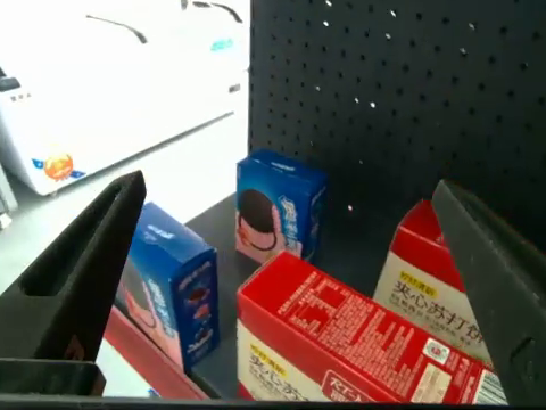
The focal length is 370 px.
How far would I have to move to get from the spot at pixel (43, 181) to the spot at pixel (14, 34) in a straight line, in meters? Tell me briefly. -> My estimate is 0.77 m.
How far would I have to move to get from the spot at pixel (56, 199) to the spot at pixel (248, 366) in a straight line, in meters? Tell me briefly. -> My estimate is 2.03 m.
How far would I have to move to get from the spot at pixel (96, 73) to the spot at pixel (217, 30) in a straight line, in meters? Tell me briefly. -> My estimate is 0.90 m.
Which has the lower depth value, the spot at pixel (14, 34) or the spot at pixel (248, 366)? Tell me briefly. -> The spot at pixel (248, 366) is nearer the lens.
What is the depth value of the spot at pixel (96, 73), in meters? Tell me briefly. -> The depth is 1.93 m.
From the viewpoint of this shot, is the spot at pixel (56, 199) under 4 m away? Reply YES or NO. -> YES
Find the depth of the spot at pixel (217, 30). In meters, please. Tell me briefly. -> Close to 2.45 m.
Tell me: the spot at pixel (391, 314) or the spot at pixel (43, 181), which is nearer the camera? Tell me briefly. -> Pretty sure it's the spot at pixel (391, 314).
